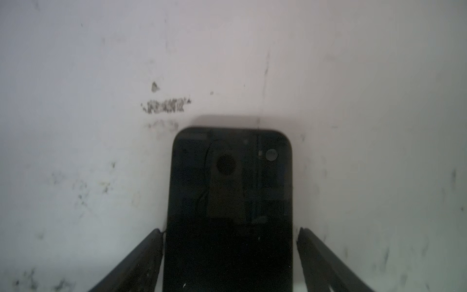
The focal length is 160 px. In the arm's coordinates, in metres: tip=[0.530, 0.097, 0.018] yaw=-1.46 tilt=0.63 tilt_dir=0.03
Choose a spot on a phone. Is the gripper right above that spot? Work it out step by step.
Phone: pixel (229, 244)
Spot straight below the gripper: (230, 237)
Offset right in the picture: about -0.001 m
Offset up in the picture: about -0.003 m
Picture right, in the arm's axes = (cos(yaw), sin(yaw)) = (cos(-1.46), sin(-1.46)) = (0.111, -0.994)
Picture up, in the arm's axes = (-sin(yaw), cos(yaw)) = (0.994, 0.111)
Move = offset right * picture right + offset up * picture up = -0.001 * (0.111, -0.994) + (-0.003) * (0.994, 0.111) = (-0.003, 0.001) m
Target = tip + move = (0.530, 0.097) + (-0.003, 0.001) = (0.527, 0.098) m
Distance to move = sqrt((-0.003)^2 + 0.001^2) = 0.003 m
Lined up (within 0.02 m)? 0.003 < 0.02, so yes
